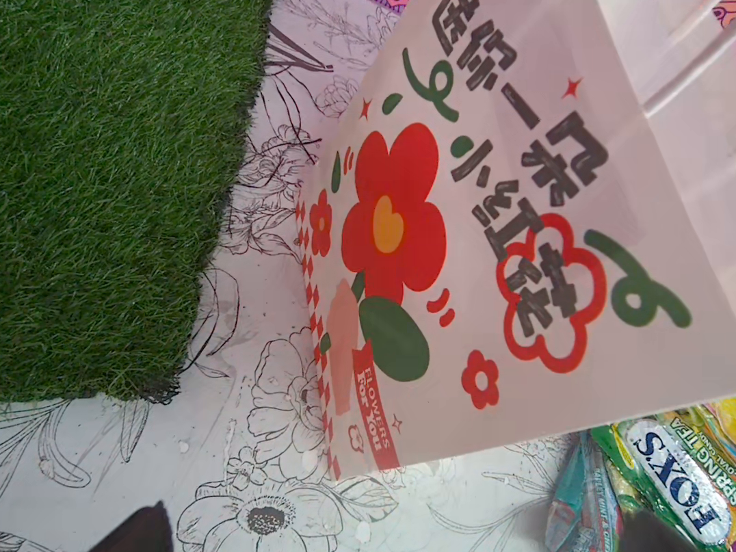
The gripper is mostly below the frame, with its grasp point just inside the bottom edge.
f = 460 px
What is the remaining forward travel for the fingers to reach the white paper bag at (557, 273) (m)? Format: JSON Answer: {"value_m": 0.079}
To center the white paper bag on the gripper's axis, what sideways and vertical motion is required (m)? Format: JSON Count right and up as positive. Answer: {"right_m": 0.055, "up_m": 0.017}
